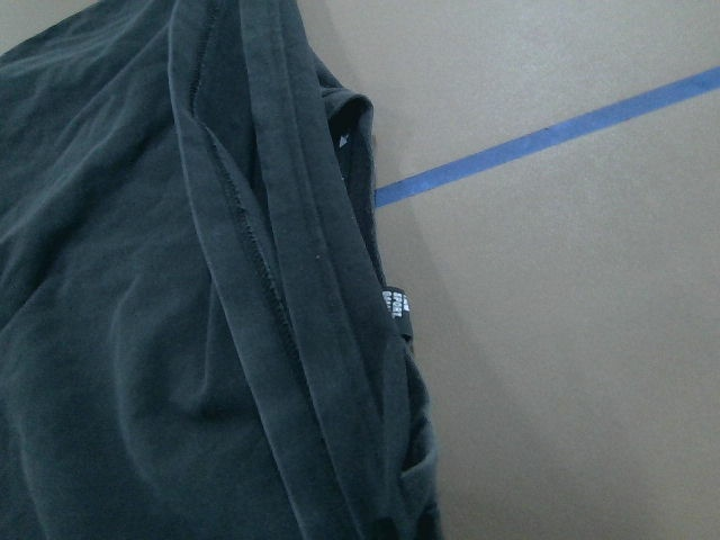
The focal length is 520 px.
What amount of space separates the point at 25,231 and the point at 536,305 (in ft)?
0.876

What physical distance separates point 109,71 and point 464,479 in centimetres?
29.6

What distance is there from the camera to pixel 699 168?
20.2cm

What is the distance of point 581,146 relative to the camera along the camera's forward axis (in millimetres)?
220

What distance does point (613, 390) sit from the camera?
183mm

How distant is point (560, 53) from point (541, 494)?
19.0 centimetres

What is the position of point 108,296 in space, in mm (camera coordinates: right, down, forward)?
(-122, 14, 252)

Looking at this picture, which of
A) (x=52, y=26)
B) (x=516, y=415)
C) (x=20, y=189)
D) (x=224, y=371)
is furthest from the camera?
(x=52, y=26)

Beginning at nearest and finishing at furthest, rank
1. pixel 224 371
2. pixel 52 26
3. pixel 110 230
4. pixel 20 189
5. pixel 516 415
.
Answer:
pixel 516 415 → pixel 224 371 → pixel 110 230 → pixel 20 189 → pixel 52 26

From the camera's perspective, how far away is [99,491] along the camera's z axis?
0.211 meters

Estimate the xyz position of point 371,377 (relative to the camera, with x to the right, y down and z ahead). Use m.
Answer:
(0.004, 0.039, 0.186)

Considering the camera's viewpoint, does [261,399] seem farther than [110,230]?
No

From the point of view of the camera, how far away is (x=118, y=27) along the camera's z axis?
0.340 meters

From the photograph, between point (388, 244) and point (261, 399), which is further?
point (388, 244)

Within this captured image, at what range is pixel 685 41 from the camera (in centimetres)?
22.4

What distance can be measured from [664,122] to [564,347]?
0.104m

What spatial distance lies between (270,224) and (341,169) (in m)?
0.042

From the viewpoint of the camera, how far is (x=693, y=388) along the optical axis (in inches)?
6.92

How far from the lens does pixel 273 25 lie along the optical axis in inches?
10.43

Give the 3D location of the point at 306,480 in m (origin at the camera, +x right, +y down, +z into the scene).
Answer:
(-0.019, 0.073, 0.178)

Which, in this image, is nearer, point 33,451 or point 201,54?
point 33,451

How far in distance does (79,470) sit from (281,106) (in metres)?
0.181

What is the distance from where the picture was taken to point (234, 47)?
0.274 meters
